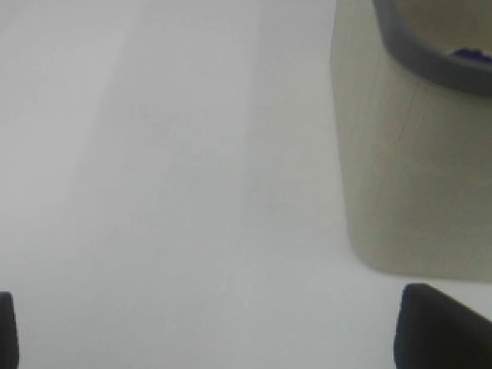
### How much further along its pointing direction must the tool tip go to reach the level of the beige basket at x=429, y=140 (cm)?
Around 16.1 centimetres to go.

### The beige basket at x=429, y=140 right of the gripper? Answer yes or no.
yes

